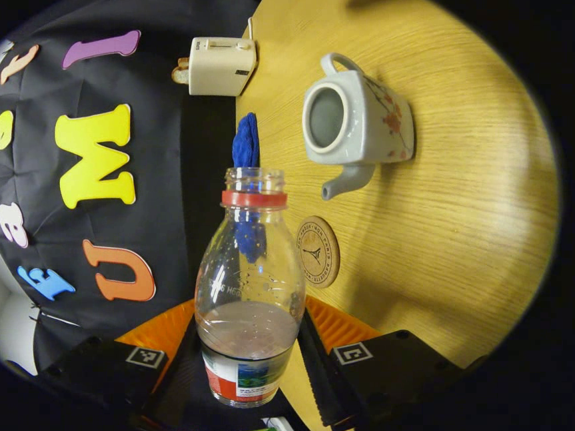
**Okay, how far behind the spot at (x=266, y=239) does the spot at (x=100, y=150) sit in cm?**
It's 32.3 centimeters farther away.

**Is the spot at (x=233, y=216) less than 15 centimeters from the camera?**
yes

**Give the depth of the spot at (x=266, y=244) relative to the camera. In cm, please.**
Its depth is about 8.9 centimeters.

**is the spot at (x=204, y=249) further away than 26 centimeters from cam**
yes

**In terms of distance from the camera, does the spot at (x=185, y=81) exceed the spot at (x=220, y=352)?**
yes

**Give me the direct distance from the spot at (x=220, y=352) to the spot at (x=266, y=239). In cm, please.**
Straight line: 7.0 centimeters.

